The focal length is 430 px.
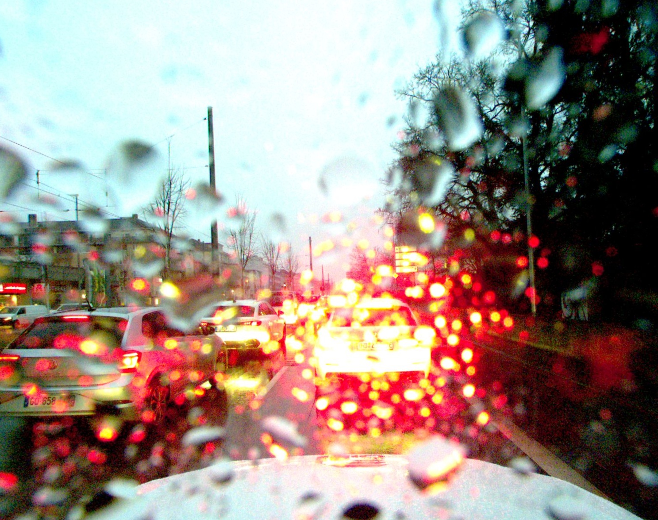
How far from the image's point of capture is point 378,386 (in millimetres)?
6013

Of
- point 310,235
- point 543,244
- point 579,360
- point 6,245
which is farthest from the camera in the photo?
point 310,235

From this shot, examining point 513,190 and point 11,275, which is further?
point 11,275

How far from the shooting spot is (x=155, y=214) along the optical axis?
1464 cm

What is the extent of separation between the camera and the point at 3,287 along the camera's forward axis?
159 ft

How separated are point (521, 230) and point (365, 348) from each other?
10.4 metres

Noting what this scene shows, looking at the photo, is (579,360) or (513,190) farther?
(513,190)

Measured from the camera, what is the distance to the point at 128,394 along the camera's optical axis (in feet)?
15.0

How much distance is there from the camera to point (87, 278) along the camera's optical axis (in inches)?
2454

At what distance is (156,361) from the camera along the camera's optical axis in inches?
194

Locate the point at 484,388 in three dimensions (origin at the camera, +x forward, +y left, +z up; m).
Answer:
(5.73, -2.15, -1.75)

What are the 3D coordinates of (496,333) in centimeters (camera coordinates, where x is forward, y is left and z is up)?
(1306, -525, -227)

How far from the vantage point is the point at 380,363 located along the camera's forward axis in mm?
6069

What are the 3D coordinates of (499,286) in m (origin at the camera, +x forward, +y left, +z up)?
(17.17, -6.98, -1.05)

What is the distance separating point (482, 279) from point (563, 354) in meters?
9.98

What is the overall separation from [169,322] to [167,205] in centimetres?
935

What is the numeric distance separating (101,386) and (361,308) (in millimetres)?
3417

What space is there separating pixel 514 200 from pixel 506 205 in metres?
0.54

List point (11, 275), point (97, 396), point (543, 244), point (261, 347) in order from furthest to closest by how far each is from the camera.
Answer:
point (11, 275) > point (543, 244) > point (261, 347) > point (97, 396)

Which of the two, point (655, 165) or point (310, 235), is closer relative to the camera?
point (655, 165)

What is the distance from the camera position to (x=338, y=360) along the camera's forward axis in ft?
19.9

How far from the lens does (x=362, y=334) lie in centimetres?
616

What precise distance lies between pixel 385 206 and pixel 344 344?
83.1ft
